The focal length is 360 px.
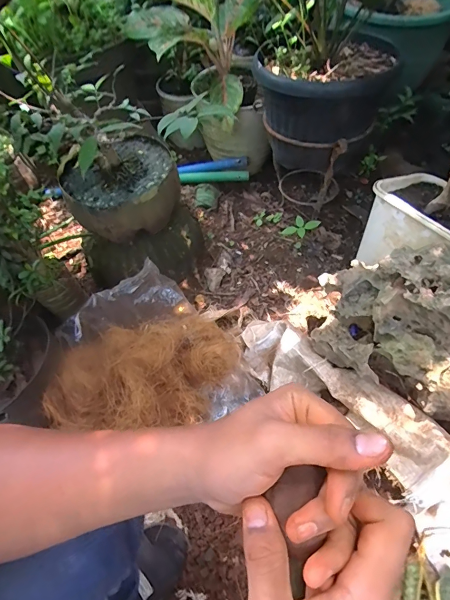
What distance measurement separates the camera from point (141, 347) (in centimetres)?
65.0

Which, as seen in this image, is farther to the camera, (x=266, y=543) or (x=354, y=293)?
(x=354, y=293)

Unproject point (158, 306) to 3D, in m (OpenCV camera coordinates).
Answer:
(-0.139, 0.014, 0.762)

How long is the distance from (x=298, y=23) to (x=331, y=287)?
511 mm

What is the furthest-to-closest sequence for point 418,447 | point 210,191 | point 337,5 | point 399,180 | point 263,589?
point 210,191 → point 399,180 → point 337,5 → point 418,447 → point 263,589

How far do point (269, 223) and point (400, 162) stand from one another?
1.400ft

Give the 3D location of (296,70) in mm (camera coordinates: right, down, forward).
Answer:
(149, -483, 766)

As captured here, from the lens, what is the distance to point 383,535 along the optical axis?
0.622ft

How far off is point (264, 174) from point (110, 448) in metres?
1.076

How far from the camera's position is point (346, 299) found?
701 mm

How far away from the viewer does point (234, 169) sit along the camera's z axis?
43.33 inches

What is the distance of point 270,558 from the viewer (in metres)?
0.192

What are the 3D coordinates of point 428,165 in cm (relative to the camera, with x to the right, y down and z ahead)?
(56.6, -37.5, 101.2)

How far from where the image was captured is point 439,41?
90.4cm

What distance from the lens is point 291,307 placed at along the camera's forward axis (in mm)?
904

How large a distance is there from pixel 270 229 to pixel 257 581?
0.933m

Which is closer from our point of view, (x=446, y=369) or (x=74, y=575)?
(x=74, y=575)

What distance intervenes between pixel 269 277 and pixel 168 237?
0.944ft

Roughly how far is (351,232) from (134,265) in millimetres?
602

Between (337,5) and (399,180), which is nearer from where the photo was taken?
(337,5)

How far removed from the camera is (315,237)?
99.5 centimetres

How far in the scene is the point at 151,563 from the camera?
588 mm

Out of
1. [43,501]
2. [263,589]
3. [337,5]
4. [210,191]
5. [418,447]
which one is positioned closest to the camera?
[263,589]
